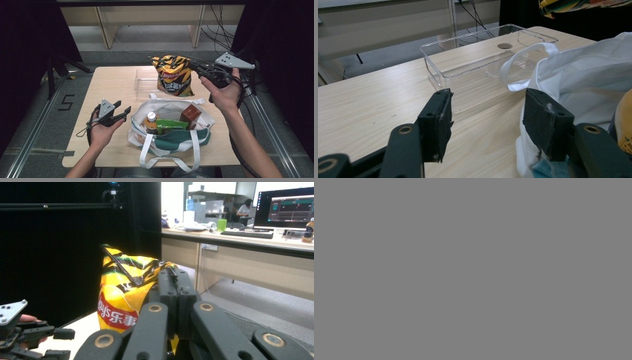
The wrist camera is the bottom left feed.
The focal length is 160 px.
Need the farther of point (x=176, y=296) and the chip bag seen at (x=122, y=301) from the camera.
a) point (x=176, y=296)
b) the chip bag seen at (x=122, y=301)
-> b
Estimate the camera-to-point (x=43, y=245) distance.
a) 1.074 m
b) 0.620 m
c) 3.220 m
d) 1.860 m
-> a
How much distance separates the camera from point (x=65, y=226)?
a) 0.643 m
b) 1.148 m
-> b
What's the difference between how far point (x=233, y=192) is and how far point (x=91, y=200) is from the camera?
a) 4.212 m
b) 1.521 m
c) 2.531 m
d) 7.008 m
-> c
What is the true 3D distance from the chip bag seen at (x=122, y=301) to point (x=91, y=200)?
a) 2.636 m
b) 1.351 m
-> b
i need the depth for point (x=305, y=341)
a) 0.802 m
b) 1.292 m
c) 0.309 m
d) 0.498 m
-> b
